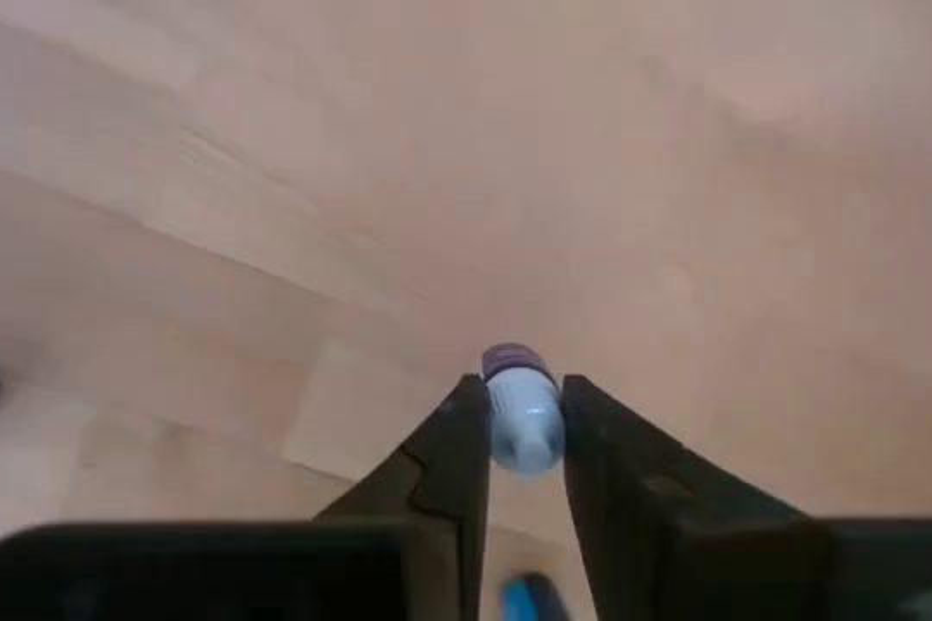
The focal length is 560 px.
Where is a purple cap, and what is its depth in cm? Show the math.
Pixel: (508, 354)
Edges: (482, 362), (542, 360)
Size in pixels = sqrt((542 - 482)^2 + (362 - 360)^2) = 60 px
True size ≈ 1.3 cm
Distance = focal length * true size / size in pixels = 560 * 1.3 / 60 = 12.1 cm
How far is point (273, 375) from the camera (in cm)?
15.1
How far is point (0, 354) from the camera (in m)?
0.14
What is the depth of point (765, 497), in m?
0.06
